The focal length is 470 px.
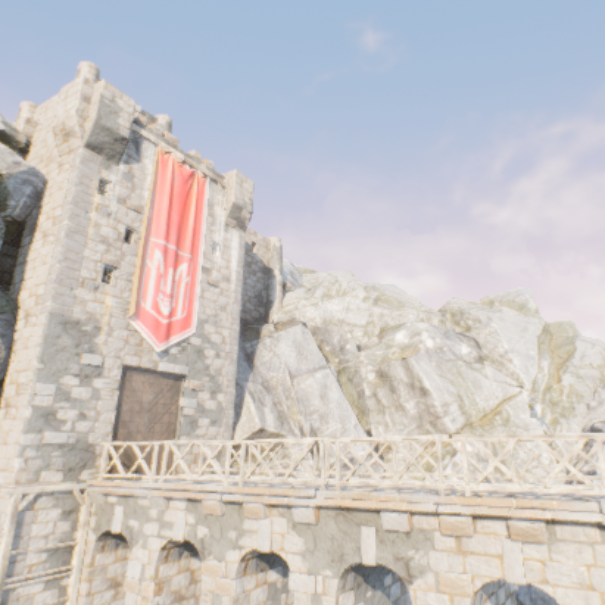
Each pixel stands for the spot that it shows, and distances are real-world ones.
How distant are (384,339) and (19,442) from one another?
21.1 metres

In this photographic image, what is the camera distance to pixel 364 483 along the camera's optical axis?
425 inches

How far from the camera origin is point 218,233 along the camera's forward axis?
23.6m

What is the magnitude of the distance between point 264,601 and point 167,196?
1553cm

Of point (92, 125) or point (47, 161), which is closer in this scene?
point (92, 125)

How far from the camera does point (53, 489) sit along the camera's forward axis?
51.1 ft

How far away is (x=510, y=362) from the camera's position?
28618 millimetres

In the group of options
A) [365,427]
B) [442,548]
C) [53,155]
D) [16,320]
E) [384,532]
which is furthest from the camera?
[365,427]

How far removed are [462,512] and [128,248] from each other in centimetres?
1548

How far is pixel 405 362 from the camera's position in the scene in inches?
1133

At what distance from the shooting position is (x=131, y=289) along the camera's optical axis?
1909cm

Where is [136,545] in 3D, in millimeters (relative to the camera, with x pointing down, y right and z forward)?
(7176, -4865, 14852)

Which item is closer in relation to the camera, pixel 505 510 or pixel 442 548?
pixel 505 510

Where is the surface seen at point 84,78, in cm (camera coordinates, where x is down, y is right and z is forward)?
(-880, -844, 1877)

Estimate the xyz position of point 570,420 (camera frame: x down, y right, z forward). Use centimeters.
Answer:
(665, 1527, 2594)

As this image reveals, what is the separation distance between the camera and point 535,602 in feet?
64.8

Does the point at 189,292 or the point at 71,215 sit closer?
the point at 71,215

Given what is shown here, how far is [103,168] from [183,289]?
5.74 meters

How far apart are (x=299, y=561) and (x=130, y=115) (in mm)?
17452

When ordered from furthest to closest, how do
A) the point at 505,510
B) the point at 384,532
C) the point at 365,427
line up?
the point at 365,427, the point at 384,532, the point at 505,510

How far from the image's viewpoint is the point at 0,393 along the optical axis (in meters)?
16.5

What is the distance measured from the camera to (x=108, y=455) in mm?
17390

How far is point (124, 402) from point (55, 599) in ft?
20.0
